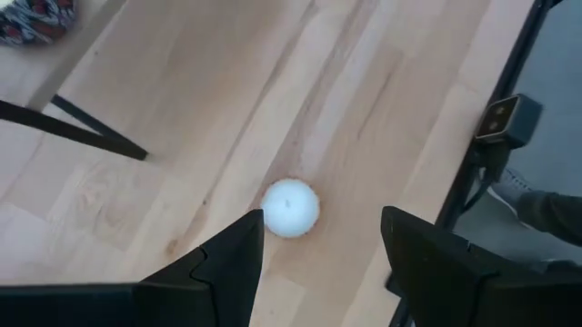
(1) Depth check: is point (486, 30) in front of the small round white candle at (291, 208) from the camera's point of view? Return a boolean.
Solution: false
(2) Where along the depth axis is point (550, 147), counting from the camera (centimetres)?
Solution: 109.9 cm, roughly.
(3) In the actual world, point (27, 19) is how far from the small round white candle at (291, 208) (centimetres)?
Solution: Just about 22.4 cm.
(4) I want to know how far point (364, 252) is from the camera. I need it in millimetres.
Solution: It's 310 mm away.
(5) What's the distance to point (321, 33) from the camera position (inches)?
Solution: 13.2 in or so.
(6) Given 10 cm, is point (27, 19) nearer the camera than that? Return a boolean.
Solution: false
